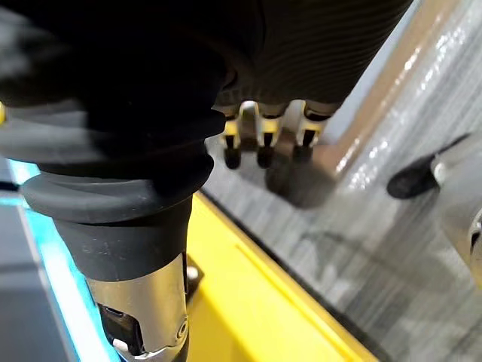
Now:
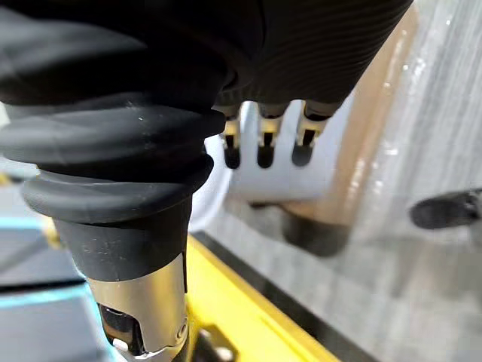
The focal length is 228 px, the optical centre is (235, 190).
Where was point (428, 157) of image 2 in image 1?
[429, 133]
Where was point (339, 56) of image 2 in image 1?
on the gripper
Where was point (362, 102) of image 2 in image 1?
[391, 60]
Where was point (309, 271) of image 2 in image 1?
[283, 218]
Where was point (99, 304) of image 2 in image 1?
on the gripper
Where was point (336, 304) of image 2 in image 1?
[301, 250]
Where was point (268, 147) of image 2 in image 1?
on the gripper
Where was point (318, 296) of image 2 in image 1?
[286, 241]
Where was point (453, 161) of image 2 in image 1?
[449, 142]
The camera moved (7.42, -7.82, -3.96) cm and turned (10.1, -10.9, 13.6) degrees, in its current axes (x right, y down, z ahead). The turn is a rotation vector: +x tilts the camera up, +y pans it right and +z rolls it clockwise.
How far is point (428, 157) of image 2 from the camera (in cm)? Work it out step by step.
In image 1: (429, 133)
Lens distortion: small
Corrected for the turn = (429, 133) rotated by (-10.1, 10.9, -13.6) degrees = (487, 112)
Parallax in x = 487 - 428 = 59 px
Pixels from centre = 487 - 235 = 252 px
Depth = (focal length · move right - pixels from centre · move ahead) / parallax = (228 · 7.42 - 252 · (-3.96)) / 59 = (1691.76 - (-997.92)) / 59 = 2689.68 / 59 = 45.6 cm
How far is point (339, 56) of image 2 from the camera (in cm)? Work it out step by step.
In image 1: it moves with the camera, so can't triangulate
Depth ≈ 6.9 cm
